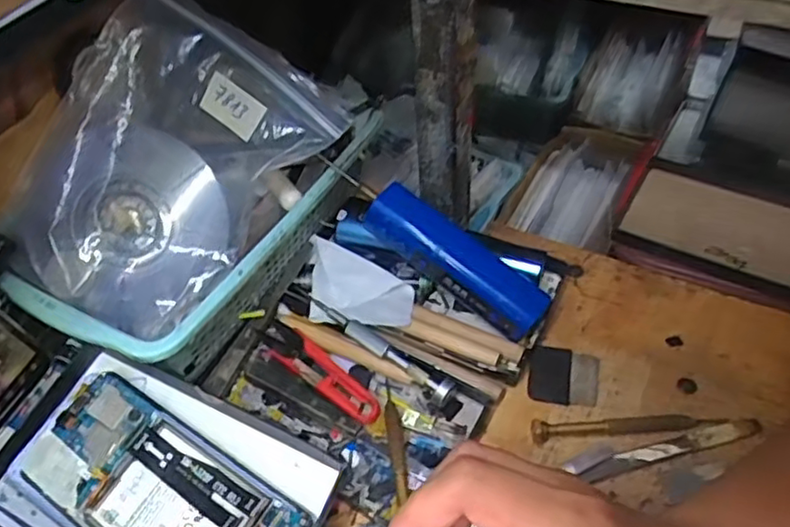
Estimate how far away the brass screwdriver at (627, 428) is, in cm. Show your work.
Opposite edges: (530, 432), (724, 422)
Physical size across the view ~ 11.7 cm
Size in the image = sqrt((724 - 530)**2 + (432 - 422)**2) = 194 px
Focal length ~ 650 px
Depth = focal length * physical size / size in the image = 650 * 11.7 / 194 = 39.2 cm
